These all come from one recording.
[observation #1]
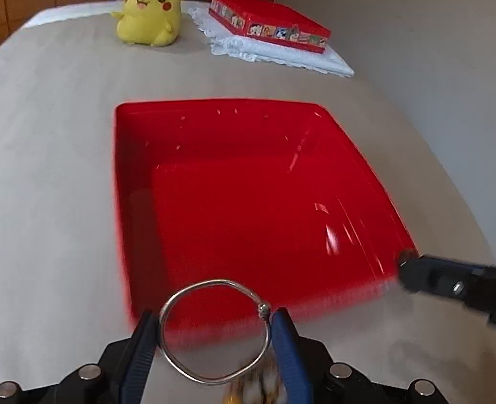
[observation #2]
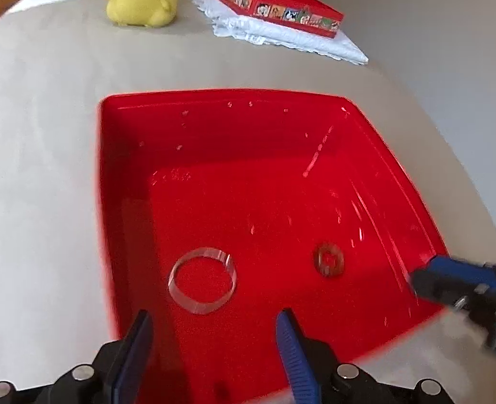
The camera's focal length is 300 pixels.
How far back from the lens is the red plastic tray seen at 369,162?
Measured from the camera, the red plastic tray seen at 369,162 is 0.286 metres away.
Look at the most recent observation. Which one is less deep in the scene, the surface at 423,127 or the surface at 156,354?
In the comparison between the surface at 423,127 and the surface at 156,354, the closer to the camera is the surface at 156,354.
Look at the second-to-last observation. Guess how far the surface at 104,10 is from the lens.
The surface at 104,10 sits 0.676 metres from the camera.
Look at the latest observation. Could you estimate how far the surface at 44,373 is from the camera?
Relative to the camera, the surface at 44,373 sits at a depth of 0.135 metres.
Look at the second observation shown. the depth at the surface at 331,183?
Looking through the camera, the surface at 331,183 is about 0.308 metres away.
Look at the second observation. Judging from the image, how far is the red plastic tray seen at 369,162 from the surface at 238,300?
From the red plastic tray seen at 369,162 to the surface at 238,300 it is 0.191 metres.
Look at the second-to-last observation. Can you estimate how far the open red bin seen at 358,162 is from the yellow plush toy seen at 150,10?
The vector from the yellow plush toy seen at 150,10 to the open red bin seen at 358,162 has a length of 0.450 metres.
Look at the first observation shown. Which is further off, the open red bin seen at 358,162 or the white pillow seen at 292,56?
Depth comparison of the open red bin seen at 358,162 and the white pillow seen at 292,56: the farther is the white pillow.
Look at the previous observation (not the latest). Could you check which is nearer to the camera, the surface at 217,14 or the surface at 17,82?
Of the surface at 217,14 and the surface at 17,82, the one in front from the camera's view is the surface at 17,82.
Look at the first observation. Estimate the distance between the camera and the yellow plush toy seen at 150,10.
The yellow plush toy seen at 150,10 has a depth from the camera of 0.444 metres.
